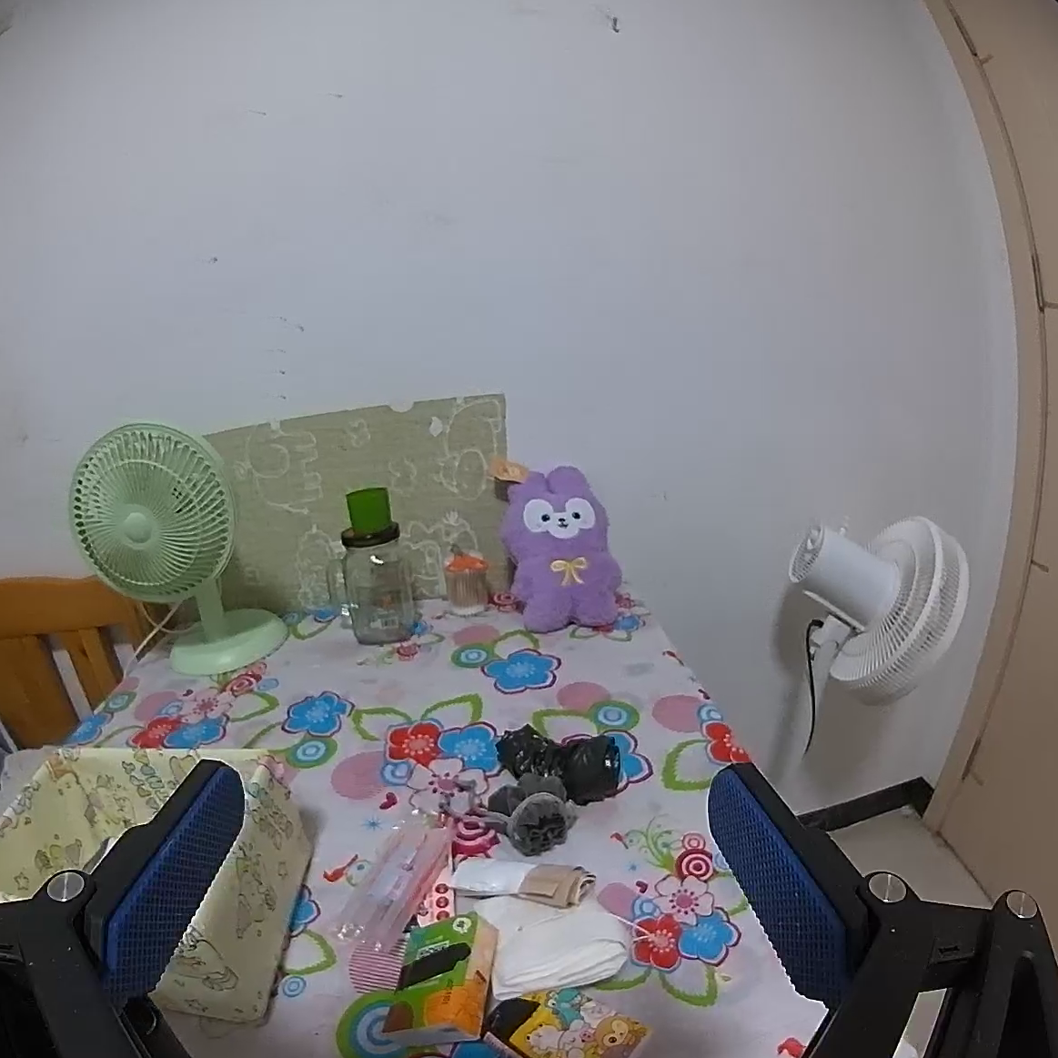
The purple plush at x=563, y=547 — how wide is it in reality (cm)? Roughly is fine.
13 cm.
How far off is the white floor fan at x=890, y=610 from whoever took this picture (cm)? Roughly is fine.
63 cm.
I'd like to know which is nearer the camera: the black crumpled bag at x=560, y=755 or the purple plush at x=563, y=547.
The black crumpled bag.
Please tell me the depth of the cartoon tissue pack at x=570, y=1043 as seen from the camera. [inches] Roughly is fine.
8 in.
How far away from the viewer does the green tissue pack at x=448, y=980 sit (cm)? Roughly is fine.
23 cm.
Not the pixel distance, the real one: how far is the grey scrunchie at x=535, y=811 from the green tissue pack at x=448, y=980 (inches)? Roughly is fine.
5 in.
